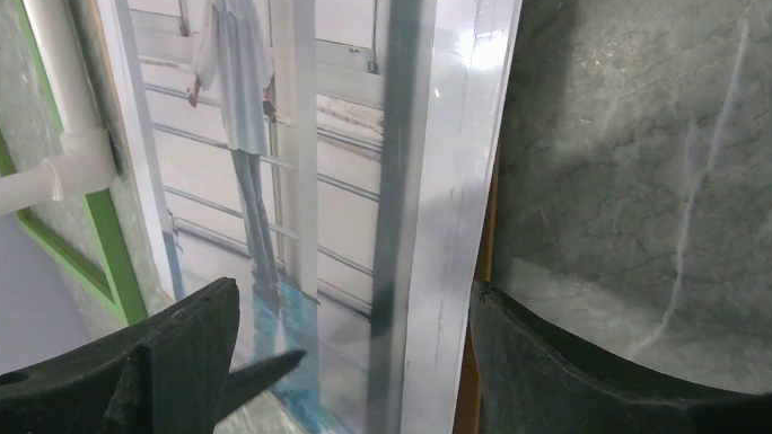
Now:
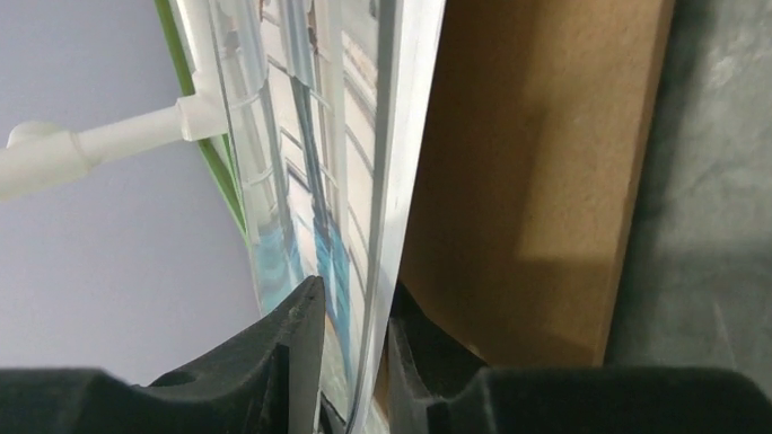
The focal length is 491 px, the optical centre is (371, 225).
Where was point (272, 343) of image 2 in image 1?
on the gripper
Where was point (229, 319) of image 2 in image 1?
hidden
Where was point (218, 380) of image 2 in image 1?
on the gripper
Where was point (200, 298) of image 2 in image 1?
hidden
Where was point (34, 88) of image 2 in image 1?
out of view
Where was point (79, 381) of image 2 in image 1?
on the gripper
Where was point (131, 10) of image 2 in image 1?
out of view
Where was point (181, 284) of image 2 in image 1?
hidden
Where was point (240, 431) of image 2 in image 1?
on the gripper
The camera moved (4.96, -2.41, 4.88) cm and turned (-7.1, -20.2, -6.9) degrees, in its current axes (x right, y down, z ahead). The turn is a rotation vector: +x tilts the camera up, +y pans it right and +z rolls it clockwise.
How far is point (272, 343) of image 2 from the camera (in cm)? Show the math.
Same point in image 1: it moves with the camera, so can't triangulate
Depth by eye ≈ 9.1 cm
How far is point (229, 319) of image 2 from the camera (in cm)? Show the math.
Same point in image 1: hidden, so can't triangulate
Depth by eye ≈ 87.0 cm
